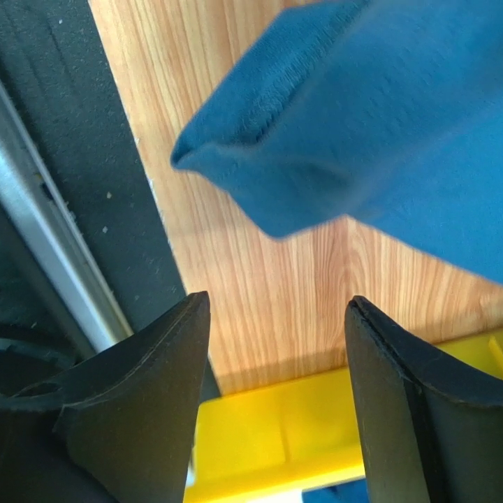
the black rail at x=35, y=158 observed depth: 16.0 cm
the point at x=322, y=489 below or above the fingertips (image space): below
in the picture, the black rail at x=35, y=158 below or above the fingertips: above
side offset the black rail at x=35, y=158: 8.6 cm to the left
